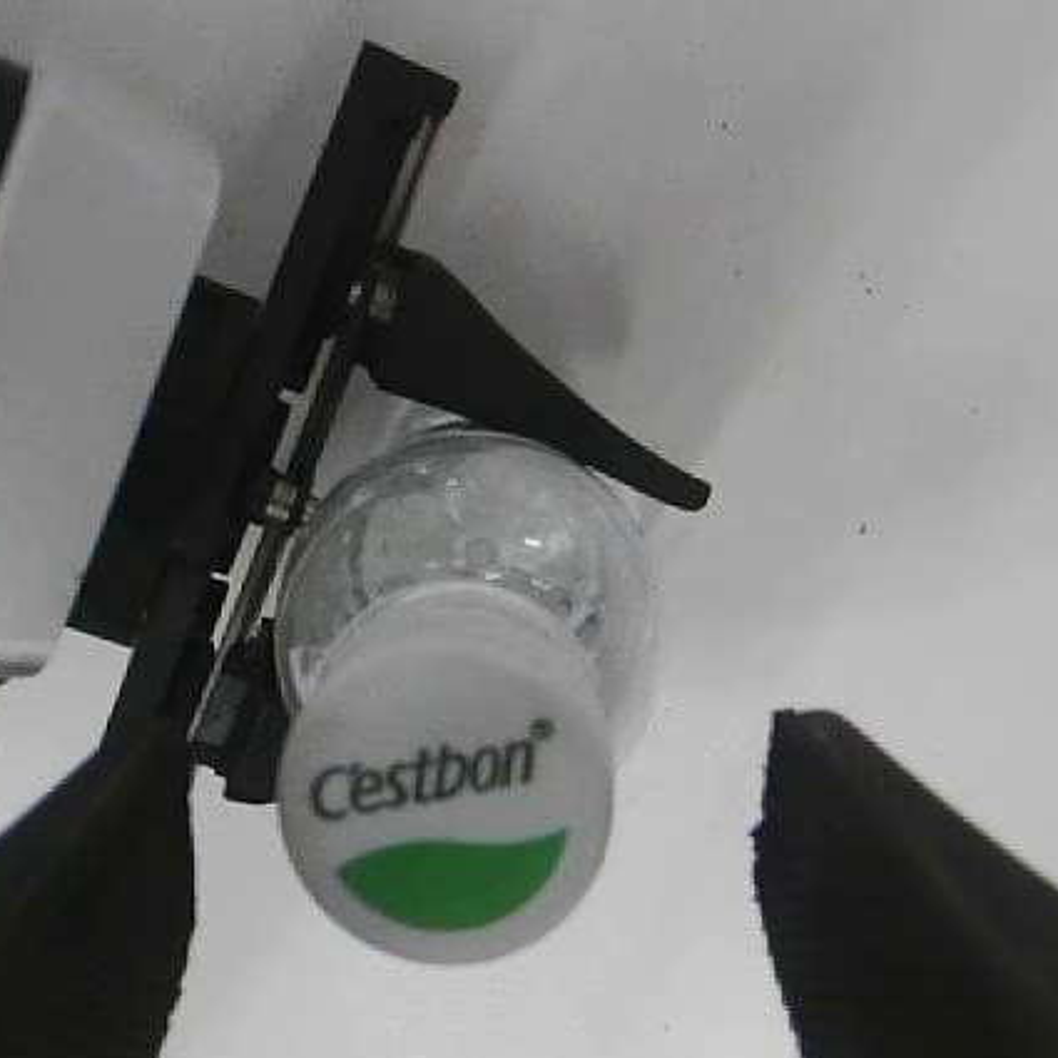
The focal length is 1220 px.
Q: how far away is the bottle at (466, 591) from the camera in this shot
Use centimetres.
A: The distance from the camera to the bottle at (466, 591) is 12.6 centimetres.
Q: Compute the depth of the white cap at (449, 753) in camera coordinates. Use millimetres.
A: The white cap at (449, 753) sits 109 millimetres from the camera.
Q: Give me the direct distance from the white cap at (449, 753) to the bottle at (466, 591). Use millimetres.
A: From the white cap at (449, 753) to the bottle at (466, 591) it is 22 millimetres.
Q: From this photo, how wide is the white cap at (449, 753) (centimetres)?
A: Measured across, the white cap at (449, 753) comes to 3.0 centimetres.
